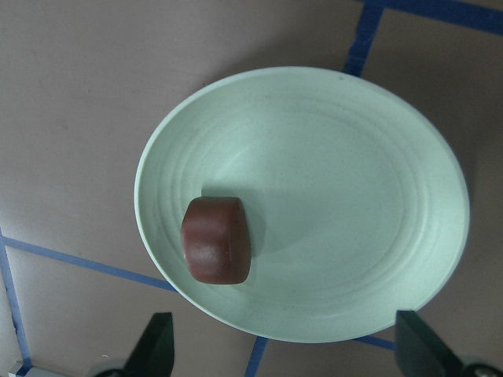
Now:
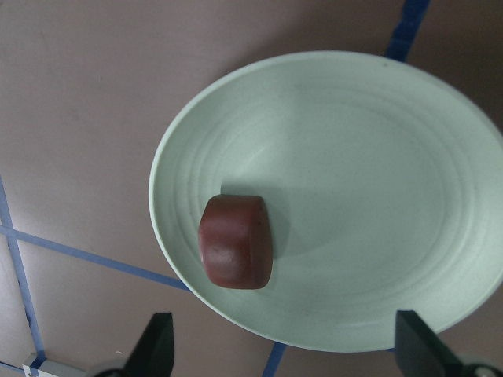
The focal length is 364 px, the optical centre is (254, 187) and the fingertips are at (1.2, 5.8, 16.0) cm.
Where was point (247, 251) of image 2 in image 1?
[227, 248]
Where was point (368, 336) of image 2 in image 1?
[342, 327]
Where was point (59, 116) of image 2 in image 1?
[48, 126]
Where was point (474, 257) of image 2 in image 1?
[430, 248]
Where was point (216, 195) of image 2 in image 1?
[197, 198]
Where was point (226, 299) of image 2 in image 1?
[209, 296]
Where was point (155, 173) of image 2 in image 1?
[140, 177]
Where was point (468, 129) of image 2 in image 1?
[415, 133]
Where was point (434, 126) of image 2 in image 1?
[388, 131]
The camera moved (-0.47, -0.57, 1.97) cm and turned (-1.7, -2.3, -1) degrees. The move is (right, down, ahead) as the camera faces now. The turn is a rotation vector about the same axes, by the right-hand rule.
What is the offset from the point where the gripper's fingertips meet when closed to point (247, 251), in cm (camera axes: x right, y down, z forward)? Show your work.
In image 1: (227, 248)
Lens distortion: small
Corrected for the turn = (227, 248) rotated by (1.7, 2.3, 1) degrees = (241, 236)
Disparity in y = 236 − 251 = -15 px
Pixels from centre = 236 − 187 = 49 px
Depth = (focal length × move down − pixels from centre × move ahead) / disparity = (364 × (-0.57) − 49 × 1.97) / (-15) = (-207.48 − 96.53) / (-15) = -304.01 / (-15) = 20.3 cm
Right of the camera = (x − centre x) × depth / focal length = (247 − 254) × 20.3 / 364 = -0.4 cm
Down from the camera = (y − centre y) × depth / focal length = (251 − 187) × 20.3 / 364 = 3.6 cm
Offset = (right, down, depth) − fingertips = (-0.4, 3.6, 20.3) − (1.2, 5.8, 16.0) = (-1.6, -2.2, 4.3) cm
Between the fingers? no
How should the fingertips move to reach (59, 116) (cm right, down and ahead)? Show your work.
In image 1: (48, 126)
Lens distortion: small
Corrected for the turn = (48, 126) rotated by (1.7, 2.3, 1) degrees = (67, 113)
Disparity in x = 67 − 59 = 8 px, too small to triangulate
Depth ≈ 22.7 cm
Right of the camera = (x − centre x) × depth / focal length = (59 − 254) × 22.7 / 364 = -12.2 cm
Down from the camera = (y − centre y) × depth / focal length = (116 − 187) × 22.7 / 364 = -4.4 cm
Offset = (right, down, depth) − fingertips = (-12.2, -4.4, 22.7) − (1.2, 5.8, 16.0) = (-13.4, -10.2, 6.7) cm
Between the fingers? no
